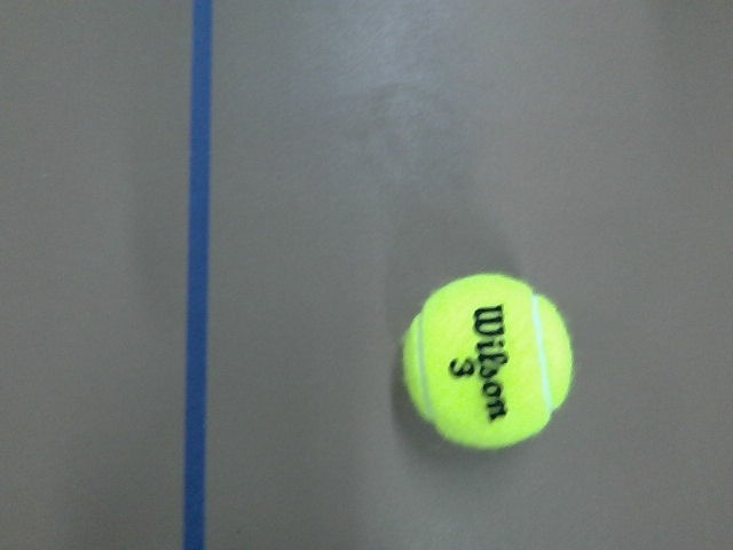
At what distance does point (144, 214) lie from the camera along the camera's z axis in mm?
263

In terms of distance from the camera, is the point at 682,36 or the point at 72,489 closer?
the point at 72,489

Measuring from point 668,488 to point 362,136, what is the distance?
23.0 cm

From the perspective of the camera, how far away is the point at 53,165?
265 millimetres

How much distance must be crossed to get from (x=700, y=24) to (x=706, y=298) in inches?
5.70

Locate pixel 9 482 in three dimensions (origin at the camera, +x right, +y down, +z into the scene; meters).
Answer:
(-0.171, 0.100, 0.251)

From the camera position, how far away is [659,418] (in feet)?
0.852

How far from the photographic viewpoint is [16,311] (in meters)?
0.258

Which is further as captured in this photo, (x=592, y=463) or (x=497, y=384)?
(x=592, y=463)

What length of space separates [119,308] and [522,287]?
7.50 inches

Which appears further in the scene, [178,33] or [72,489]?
[178,33]

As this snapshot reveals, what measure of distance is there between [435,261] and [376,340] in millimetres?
49

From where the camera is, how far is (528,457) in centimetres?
25.7

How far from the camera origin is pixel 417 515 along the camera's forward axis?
0.253 m

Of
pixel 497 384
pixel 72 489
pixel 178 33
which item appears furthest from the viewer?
pixel 178 33

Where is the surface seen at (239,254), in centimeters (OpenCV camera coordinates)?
(-6.3, -0.9, 26.2)

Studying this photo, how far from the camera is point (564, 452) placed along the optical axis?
0.257 meters

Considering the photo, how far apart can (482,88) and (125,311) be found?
0.695 ft

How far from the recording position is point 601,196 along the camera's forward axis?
0.268 m

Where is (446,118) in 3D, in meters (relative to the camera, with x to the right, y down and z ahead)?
(0.041, -0.079, 0.270)

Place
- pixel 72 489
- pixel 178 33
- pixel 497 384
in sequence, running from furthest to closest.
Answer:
pixel 178 33 > pixel 72 489 > pixel 497 384

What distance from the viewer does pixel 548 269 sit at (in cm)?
26.4

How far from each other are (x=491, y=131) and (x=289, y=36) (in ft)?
0.378
